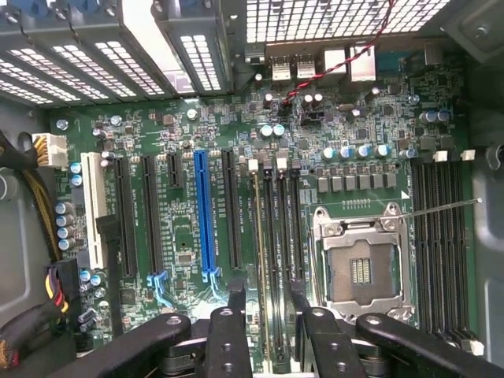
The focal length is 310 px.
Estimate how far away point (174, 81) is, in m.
0.205
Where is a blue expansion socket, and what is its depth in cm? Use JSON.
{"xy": [203, 213], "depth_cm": 23.3}
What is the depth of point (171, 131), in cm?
23.9
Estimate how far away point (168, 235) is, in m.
0.241
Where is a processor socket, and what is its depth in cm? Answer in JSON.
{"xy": [361, 268], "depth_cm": 24.0}
